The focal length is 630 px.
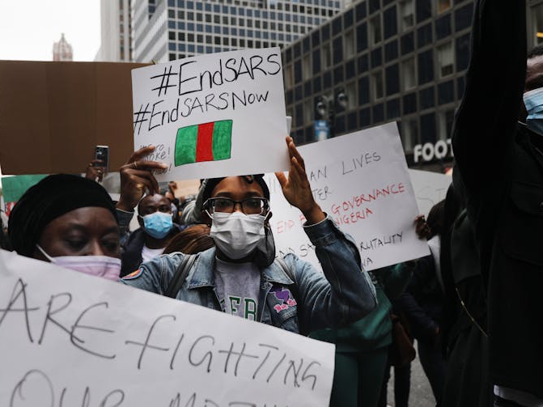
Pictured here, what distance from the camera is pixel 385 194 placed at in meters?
3.39

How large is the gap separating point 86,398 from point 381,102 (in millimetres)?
41649

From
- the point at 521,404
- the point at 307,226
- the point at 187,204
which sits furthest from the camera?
the point at 187,204

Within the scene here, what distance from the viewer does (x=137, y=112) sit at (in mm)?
2514

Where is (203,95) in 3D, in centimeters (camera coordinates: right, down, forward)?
(-26, -42, 244)

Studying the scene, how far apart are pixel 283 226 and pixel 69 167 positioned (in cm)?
129

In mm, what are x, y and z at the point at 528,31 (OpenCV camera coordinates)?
(12366, -8244, 30229)

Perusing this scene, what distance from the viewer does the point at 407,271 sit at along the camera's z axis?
408 centimetres

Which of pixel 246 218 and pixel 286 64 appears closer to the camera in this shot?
pixel 246 218

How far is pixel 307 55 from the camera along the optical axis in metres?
52.6

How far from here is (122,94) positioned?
107 inches

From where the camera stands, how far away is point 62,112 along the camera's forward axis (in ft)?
8.75

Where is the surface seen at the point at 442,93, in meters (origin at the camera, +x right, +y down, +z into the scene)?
(9.72, -6.27, 35.79)

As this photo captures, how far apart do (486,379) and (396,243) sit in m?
1.19

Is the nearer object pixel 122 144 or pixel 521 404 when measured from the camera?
pixel 521 404

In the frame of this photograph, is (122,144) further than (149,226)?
No

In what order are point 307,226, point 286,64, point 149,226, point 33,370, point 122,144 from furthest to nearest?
point 286,64
point 149,226
point 122,144
point 307,226
point 33,370

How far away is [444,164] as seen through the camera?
35007 mm

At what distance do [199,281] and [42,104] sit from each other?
40.7 inches

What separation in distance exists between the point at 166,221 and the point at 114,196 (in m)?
1.30

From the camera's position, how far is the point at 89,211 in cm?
189

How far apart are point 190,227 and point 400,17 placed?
38863 millimetres

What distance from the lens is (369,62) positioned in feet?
142
